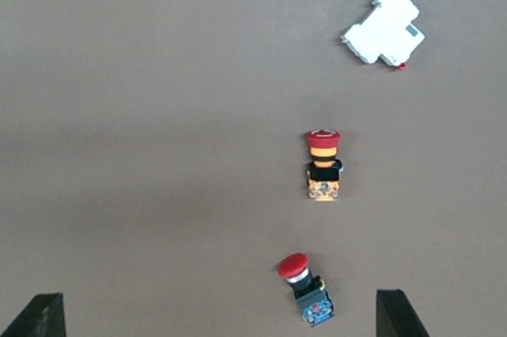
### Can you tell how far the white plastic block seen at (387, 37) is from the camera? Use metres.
Looks like 0.574 m.

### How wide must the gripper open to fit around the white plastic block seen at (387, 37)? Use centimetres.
Looks like 7.9 cm.

